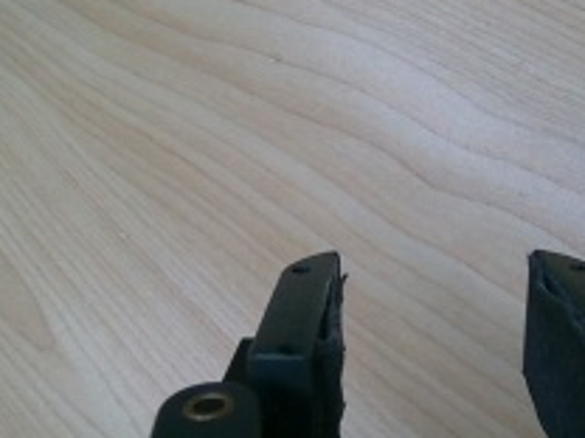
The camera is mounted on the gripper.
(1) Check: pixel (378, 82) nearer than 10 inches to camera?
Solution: yes
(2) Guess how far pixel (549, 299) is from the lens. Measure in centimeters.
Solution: Measured from the camera, pixel (549, 299) is 8.5 centimeters away.
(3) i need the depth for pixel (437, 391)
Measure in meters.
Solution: Pixel (437, 391) is at a depth of 0.149 meters.
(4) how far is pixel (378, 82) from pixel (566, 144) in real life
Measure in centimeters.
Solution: In the real scene, pixel (566, 144) and pixel (378, 82) are separated by 6.0 centimeters, point to point.
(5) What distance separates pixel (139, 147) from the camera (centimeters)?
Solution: In camera coordinates, pixel (139, 147) has a depth of 21.0 centimeters.
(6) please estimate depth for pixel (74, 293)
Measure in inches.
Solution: The depth of pixel (74, 293) is 7.8 inches.
